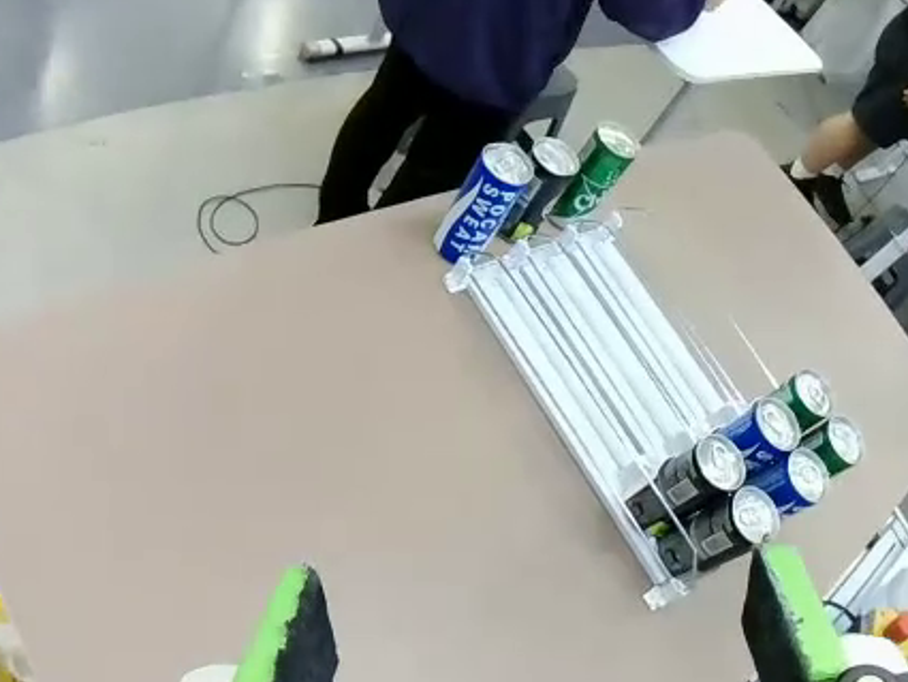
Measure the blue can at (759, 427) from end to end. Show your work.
True size ≈ 5.4 cm
Opposite edges: (747, 409), (781, 459)
Apparent size = √((781 - 747)² + (459 - 409)²) = 60 px
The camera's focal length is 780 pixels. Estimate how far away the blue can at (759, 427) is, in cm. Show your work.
Depth = focal length · true size / apparent size = 780 · 5.4 / 60 = 70.2 cm
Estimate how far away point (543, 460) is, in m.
0.711
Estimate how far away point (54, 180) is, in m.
1.635
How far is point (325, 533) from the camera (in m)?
0.595
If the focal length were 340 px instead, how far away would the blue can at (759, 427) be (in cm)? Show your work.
Depth = focal length · true size / apparent size = 340 · 5.4 / 60 = 30.6 cm
